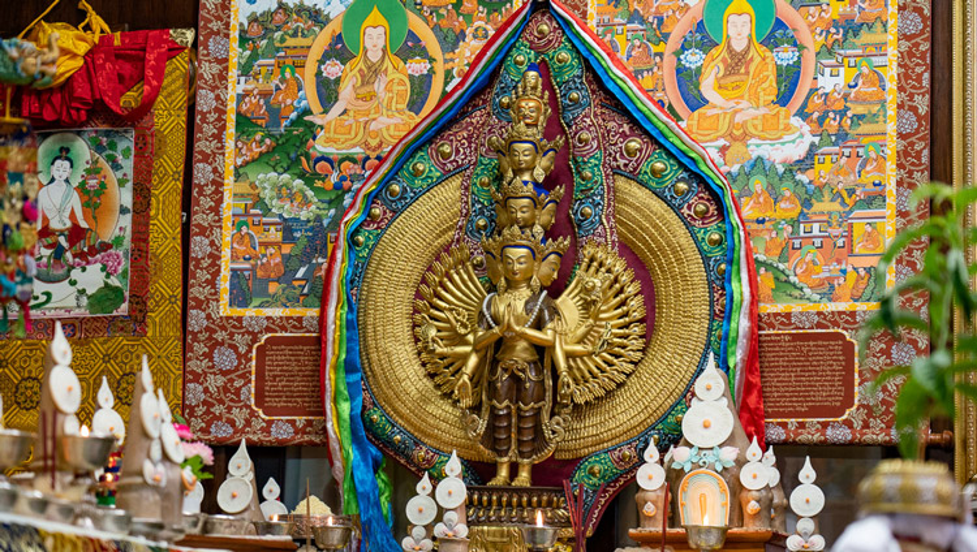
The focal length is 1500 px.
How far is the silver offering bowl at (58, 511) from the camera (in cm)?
443.2
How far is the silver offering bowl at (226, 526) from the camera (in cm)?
589.5
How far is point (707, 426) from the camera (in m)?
6.691
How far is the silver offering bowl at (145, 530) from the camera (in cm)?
481.2
